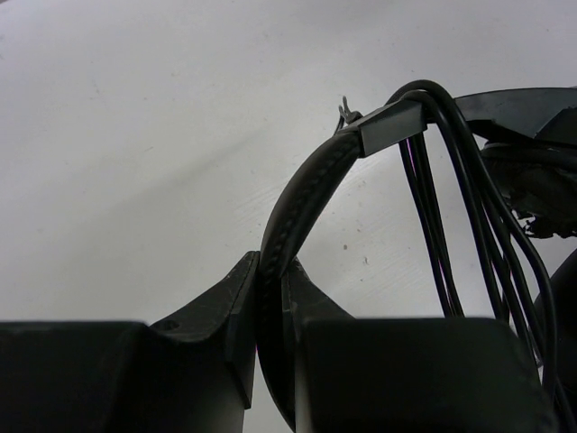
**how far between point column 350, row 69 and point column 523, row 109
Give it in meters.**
About 0.354 m apart.

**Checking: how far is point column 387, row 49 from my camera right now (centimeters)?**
The camera is 44.7 cm from point column 387, row 49.

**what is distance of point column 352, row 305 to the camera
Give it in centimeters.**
38.3 cm, roughly.

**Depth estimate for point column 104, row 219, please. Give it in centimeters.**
Approximately 39.2 cm.

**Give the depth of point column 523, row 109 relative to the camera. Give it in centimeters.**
That's 12.1 cm.

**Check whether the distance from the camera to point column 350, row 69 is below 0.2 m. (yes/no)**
No.

